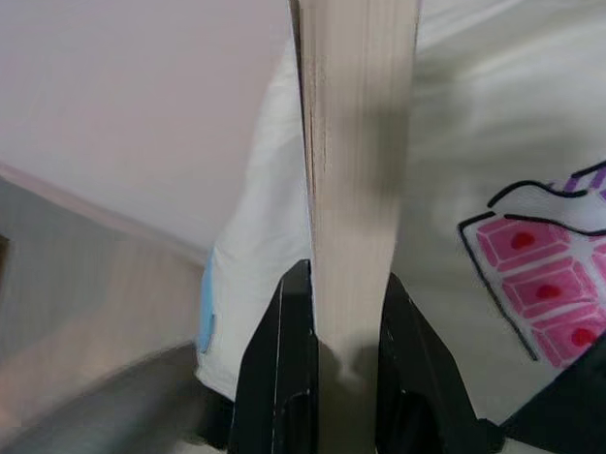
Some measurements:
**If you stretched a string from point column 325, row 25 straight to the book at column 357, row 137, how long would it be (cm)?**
1.8 centimetres

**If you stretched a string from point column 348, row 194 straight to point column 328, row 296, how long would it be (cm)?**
1.8 centimetres

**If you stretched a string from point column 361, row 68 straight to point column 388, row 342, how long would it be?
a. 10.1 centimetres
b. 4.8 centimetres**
b

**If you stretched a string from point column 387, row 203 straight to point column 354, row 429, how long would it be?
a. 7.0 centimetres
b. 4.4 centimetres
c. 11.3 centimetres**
b

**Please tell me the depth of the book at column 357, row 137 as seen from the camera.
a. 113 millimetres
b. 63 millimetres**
b

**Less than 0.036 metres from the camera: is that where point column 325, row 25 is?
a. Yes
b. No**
b

